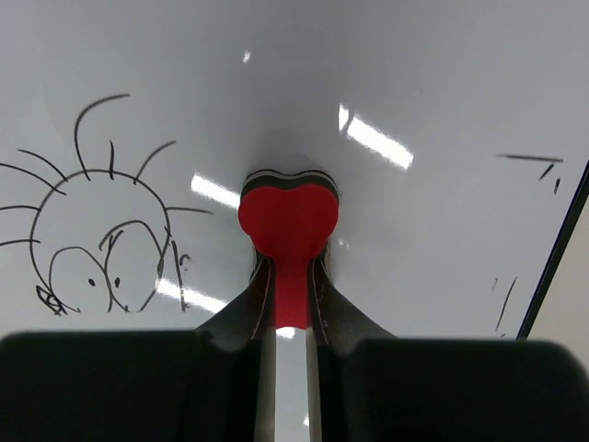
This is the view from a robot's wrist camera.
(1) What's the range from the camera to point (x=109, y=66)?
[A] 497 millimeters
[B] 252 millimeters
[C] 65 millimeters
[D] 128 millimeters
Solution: [D] 128 millimeters
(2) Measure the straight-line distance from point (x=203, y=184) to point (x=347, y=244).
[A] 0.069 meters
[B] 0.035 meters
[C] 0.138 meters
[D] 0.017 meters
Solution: [A] 0.069 meters
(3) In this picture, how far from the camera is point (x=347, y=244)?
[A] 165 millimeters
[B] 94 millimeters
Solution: [A] 165 millimeters
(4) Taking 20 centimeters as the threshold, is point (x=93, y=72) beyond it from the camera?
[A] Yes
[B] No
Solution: [B] No
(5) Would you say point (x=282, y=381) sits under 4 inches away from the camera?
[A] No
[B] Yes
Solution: [A] No
